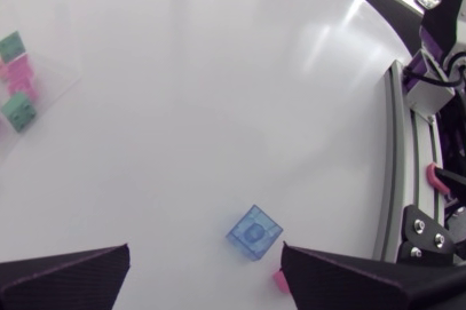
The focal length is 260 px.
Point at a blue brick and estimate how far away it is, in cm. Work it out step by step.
Position in the image: (254, 233)
Opposite edges: (241, 249), (269, 217)
Span in pixels = √((269 - 241)² + (249 - 217)²) = 43 px
Actual span ≈ 3.4 cm
Depth = focal length × actual span / span in pixels = 260 × 3.4 / 43 = 20.6 cm
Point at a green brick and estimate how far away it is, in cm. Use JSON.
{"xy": [17, 110], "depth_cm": 20.9}
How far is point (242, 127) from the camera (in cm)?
25.7
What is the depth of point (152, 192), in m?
0.222
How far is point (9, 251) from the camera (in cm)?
18.6
